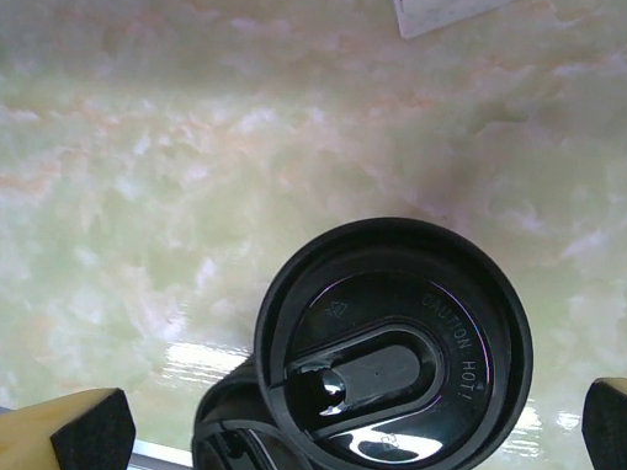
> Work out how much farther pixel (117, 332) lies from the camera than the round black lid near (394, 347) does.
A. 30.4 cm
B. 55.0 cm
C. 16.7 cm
C
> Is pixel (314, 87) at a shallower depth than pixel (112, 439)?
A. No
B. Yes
A
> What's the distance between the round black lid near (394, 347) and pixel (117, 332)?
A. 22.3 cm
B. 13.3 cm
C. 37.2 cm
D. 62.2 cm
A
